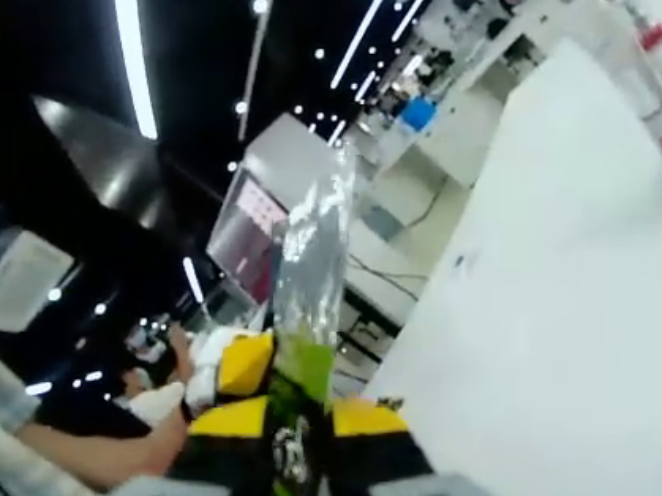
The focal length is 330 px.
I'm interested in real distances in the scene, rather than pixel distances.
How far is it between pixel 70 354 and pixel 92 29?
446.8cm

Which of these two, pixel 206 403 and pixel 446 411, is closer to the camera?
pixel 206 403

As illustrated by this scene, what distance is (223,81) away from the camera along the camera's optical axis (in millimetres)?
3333

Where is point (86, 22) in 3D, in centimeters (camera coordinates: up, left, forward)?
(152.2, 156.0, 133.7)

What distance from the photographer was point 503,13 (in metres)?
2.574

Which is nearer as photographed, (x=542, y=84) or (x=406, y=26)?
(x=542, y=84)

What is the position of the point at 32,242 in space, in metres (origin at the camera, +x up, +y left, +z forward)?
(0.052, 2.106, 1.637)

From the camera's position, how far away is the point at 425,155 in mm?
3865

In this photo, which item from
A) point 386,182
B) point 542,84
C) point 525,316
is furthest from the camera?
point 386,182

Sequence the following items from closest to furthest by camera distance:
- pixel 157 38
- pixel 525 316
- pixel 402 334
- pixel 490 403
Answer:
pixel 490 403
pixel 525 316
pixel 402 334
pixel 157 38

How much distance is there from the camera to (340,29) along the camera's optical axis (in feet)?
14.602

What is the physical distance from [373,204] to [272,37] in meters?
2.523

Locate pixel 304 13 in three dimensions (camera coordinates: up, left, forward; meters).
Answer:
(3.016, 0.268, 3.461)

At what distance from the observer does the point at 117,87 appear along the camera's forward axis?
2.028 meters

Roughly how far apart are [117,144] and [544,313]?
709 millimetres

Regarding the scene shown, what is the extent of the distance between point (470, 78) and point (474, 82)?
2.76 inches

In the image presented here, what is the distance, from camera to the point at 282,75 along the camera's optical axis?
4324 millimetres

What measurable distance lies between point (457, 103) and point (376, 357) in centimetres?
207.4

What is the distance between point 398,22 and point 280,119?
2.949m

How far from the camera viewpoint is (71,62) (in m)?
1.479

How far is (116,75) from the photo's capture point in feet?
6.305

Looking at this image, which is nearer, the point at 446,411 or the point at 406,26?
the point at 446,411

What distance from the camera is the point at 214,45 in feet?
8.885
